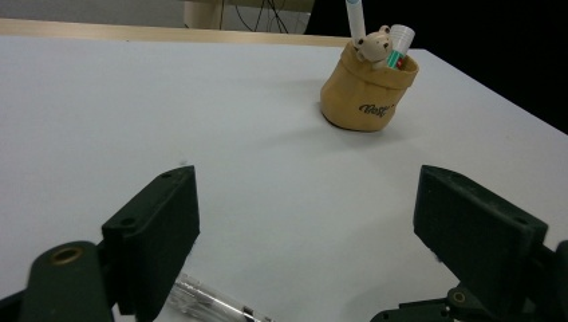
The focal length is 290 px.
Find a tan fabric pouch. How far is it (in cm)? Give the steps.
Position in the image: (363, 90)
Edges: (335, 69), (396, 104)
Apparent span = √((396 − 335)² + (104 − 69)²) = 70 px
True span ≈ 7.2 cm
Distance from the camera = focal length × true span / apparent span = 290 × 7.2 / 70 = 29.8 cm
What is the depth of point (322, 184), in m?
0.25
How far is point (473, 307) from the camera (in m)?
0.13
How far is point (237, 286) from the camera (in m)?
0.17
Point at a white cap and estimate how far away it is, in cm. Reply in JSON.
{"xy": [401, 32], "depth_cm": 29.4}
